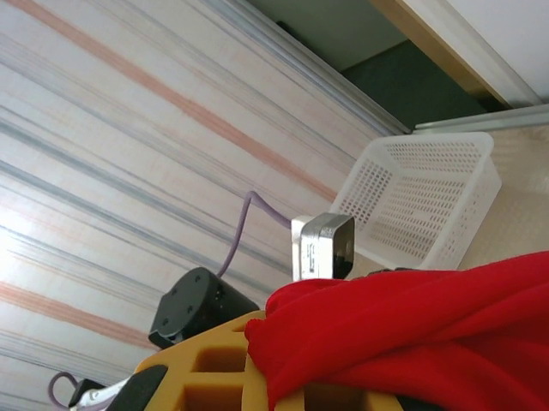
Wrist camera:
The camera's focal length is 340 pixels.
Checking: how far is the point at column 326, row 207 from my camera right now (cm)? 90.1cm
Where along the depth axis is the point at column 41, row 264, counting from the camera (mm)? 702mm
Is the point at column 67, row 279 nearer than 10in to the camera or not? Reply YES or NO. NO
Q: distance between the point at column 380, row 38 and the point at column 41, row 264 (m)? 3.146m
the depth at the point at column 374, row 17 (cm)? 278.5cm
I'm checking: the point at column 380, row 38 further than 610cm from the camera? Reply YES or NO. NO
